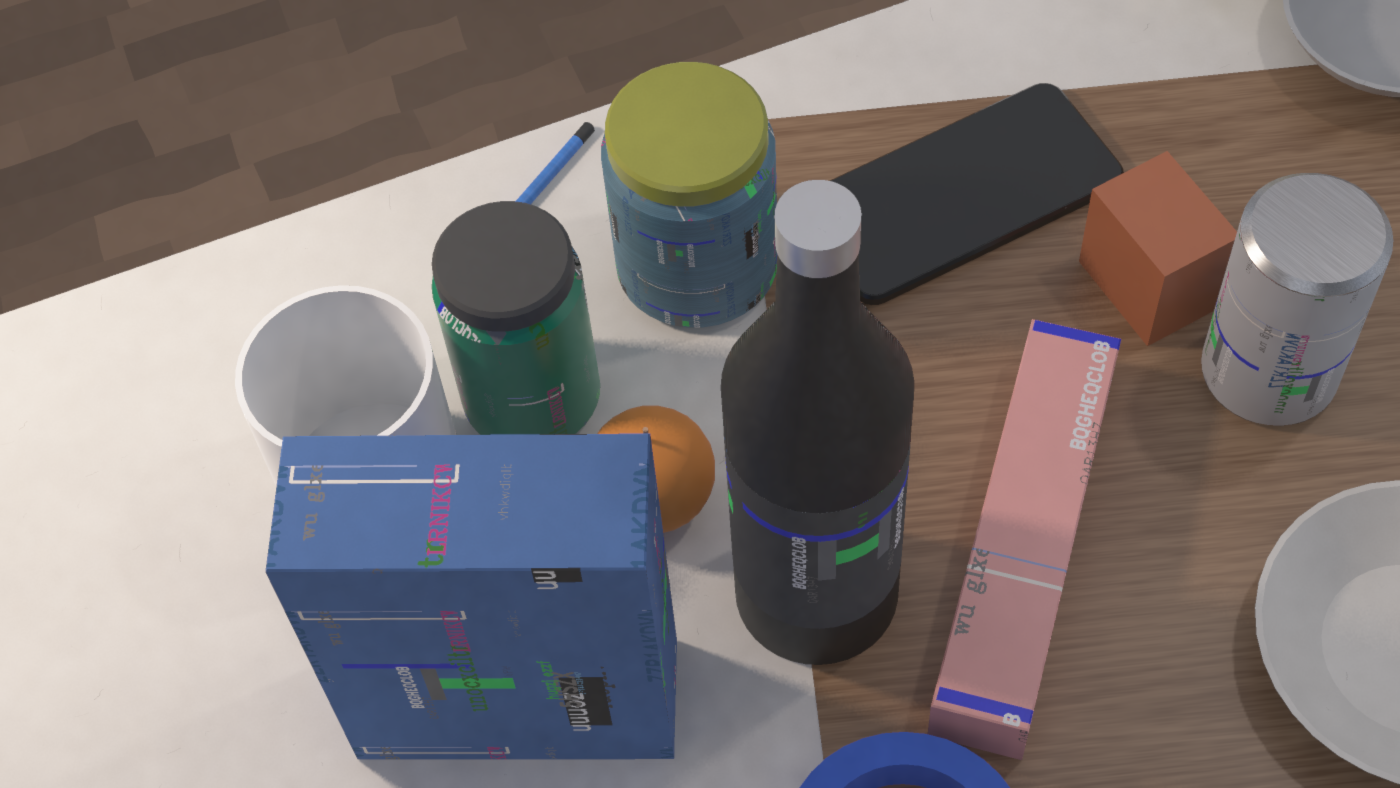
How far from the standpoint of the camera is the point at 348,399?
1066mm

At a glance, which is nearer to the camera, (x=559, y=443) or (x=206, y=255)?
(x=559, y=443)

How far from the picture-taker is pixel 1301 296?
950 mm

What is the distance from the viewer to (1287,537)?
39.05 inches

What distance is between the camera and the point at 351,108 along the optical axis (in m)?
2.341

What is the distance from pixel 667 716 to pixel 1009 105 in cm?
39.8

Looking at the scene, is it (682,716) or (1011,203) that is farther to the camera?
(1011,203)

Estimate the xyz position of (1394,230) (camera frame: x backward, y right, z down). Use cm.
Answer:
(-110.3, 35.1, -8.3)

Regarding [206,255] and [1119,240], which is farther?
[206,255]

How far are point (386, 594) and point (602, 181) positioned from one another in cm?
36.8

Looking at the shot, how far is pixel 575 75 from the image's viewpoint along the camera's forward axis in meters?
2.350

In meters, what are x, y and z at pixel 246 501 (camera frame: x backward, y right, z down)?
(-1.054, -0.219, 0.052)

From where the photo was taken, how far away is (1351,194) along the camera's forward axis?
96.8cm

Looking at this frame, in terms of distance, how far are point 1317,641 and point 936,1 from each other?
414 mm

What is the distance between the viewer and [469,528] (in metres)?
0.822

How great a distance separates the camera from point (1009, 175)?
1121 mm

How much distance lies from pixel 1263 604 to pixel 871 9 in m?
1.495
